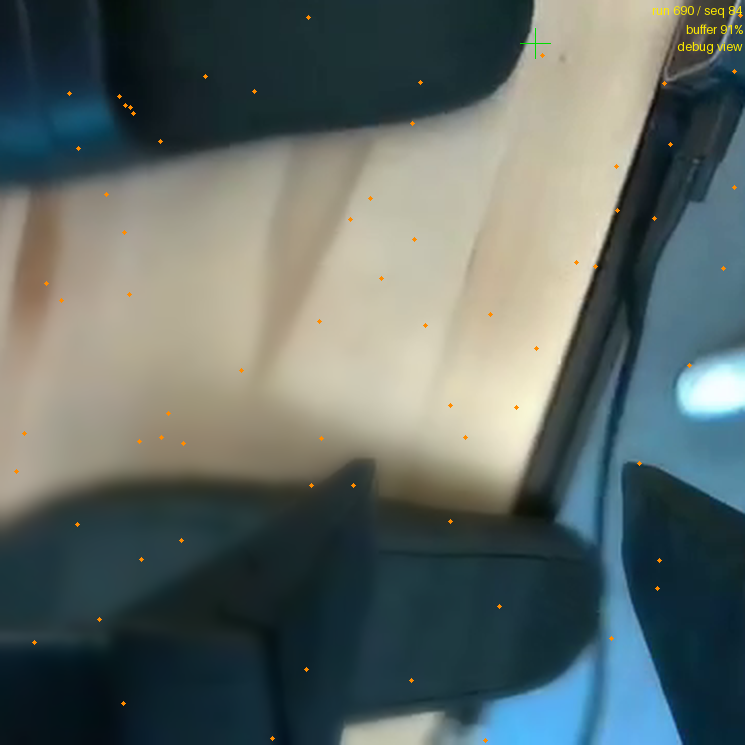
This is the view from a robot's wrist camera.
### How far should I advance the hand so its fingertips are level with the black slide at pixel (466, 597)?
11.8 centimetres

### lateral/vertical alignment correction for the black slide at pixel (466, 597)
0.4 centimetres left, 11.2 centimetres down

